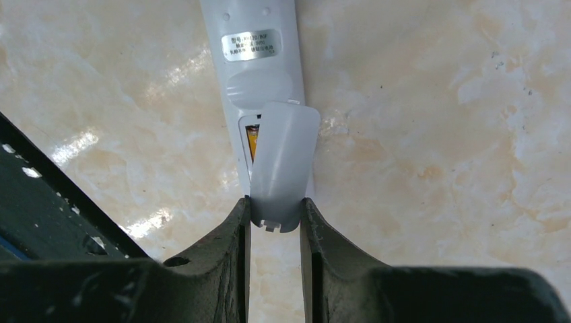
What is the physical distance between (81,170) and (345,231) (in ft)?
0.602

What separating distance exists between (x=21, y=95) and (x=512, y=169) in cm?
30.8

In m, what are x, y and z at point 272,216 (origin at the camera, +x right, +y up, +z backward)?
(-0.006, -0.025, -0.137)

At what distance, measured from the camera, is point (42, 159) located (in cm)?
18.3

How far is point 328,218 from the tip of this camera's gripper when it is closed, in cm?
7.0

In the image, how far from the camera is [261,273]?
0.752 feet

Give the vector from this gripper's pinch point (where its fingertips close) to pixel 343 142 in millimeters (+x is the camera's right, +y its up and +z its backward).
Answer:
(40, 33, -34)

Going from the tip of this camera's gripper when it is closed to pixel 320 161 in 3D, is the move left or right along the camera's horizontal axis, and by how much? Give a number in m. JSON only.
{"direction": "right", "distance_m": 0.026}

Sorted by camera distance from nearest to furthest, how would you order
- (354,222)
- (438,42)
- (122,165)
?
(438,42) < (122,165) < (354,222)

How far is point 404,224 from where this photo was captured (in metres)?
0.211

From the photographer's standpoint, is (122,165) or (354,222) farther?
(354,222)

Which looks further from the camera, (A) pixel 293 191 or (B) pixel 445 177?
(B) pixel 445 177

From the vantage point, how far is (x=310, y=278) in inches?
3.41

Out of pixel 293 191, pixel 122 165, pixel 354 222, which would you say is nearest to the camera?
pixel 293 191

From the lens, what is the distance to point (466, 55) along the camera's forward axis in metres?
0.161

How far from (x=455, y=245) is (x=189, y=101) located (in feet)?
0.712

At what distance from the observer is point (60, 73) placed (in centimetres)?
16.1

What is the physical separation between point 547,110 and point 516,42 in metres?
0.050

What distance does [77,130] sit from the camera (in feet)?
0.576

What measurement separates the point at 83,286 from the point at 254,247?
0.192 meters

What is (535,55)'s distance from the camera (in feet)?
0.530

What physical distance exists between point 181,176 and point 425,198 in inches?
6.56

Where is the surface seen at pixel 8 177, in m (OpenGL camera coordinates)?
(-0.179, -0.009, -0.185)

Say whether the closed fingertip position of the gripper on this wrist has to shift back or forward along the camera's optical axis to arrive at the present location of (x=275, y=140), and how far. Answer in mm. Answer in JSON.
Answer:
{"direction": "back", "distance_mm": 20}

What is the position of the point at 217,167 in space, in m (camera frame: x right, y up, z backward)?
(-0.044, -0.003, -0.188)

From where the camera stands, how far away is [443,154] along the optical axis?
0.614 ft
